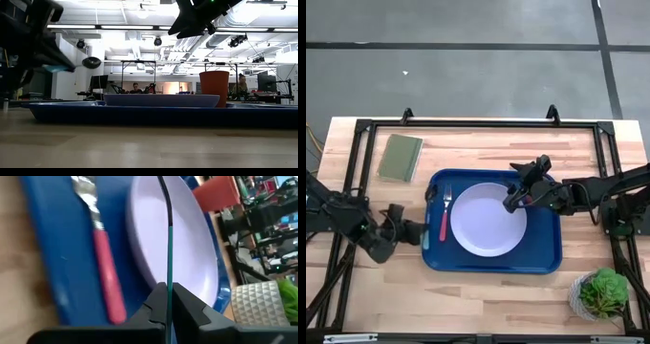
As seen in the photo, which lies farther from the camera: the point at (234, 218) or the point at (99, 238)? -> That would be the point at (234, 218).
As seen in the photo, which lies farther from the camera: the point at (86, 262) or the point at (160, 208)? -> That would be the point at (160, 208).
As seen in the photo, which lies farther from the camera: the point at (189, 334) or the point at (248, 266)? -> That would be the point at (248, 266).
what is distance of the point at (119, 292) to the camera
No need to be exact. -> Depth: 18 centimetres.
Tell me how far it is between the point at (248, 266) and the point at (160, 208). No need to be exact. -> Around 45 centimetres.
